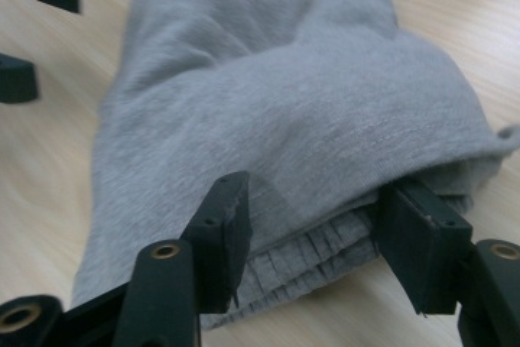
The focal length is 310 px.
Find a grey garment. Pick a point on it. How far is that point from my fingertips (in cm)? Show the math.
Where the fingertips would meet: pixel (310, 197), depth ~ 11.2 cm
Grey garment: pixel (285, 90), depth ~ 14.0 cm
Forward = object depth - fingertip depth = 14.0 - 11.2 = 2.8 cm
Right of the fingertips ~ -0.9 cm
Down from the fingertips ~ -4.6 cm
Straight-line distance = sqrt(forward**2 + right**2 + down**2) = sqrt(2.8**2 + (-0.9)**2 + (-4.6)**2) = 5.5 cm
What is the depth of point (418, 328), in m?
0.12
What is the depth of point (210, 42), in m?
0.19
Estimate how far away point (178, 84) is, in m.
0.17
